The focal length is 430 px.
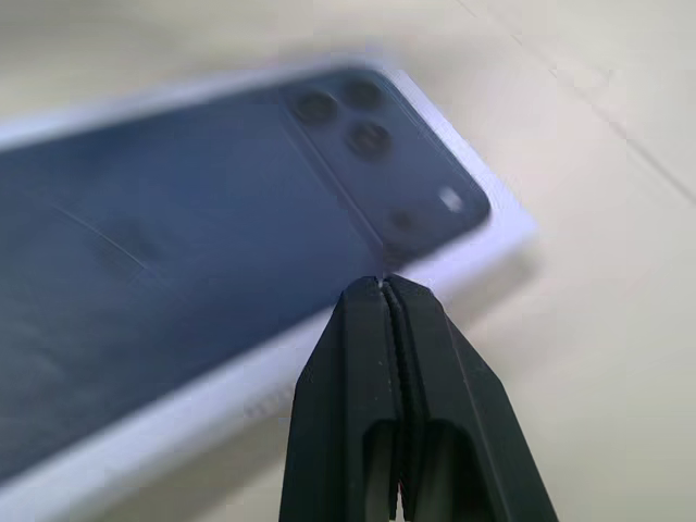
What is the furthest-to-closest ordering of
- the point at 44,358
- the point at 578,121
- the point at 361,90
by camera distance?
the point at 578,121, the point at 361,90, the point at 44,358

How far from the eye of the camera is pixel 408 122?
0.467 feet

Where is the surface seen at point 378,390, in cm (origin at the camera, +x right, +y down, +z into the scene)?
(0.5, 1.9, 6.1)

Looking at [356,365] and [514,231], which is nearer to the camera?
[356,365]

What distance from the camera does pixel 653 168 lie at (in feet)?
0.661

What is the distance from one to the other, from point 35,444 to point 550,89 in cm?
25.1

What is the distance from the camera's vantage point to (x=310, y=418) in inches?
2.43

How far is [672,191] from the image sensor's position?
0.639 feet

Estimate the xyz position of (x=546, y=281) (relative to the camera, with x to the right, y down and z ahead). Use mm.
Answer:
(71, 7, 149)

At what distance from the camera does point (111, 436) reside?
0.272 ft

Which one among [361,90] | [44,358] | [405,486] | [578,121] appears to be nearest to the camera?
[405,486]

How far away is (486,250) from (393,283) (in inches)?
2.38

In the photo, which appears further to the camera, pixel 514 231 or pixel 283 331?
pixel 514 231

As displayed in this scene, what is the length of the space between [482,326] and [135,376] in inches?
3.89

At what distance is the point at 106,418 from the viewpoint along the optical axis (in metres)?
0.084

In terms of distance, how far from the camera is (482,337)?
5.28 inches

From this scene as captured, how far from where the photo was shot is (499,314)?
13.9cm

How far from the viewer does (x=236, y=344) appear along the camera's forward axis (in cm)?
9.4

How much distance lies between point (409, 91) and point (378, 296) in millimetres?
97

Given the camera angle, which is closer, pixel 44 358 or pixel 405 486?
pixel 405 486

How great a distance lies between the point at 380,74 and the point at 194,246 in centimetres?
9.4

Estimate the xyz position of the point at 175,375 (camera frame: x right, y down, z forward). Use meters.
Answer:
(-0.035, 0.024, 0.089)

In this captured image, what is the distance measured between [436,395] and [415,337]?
0.011 meters
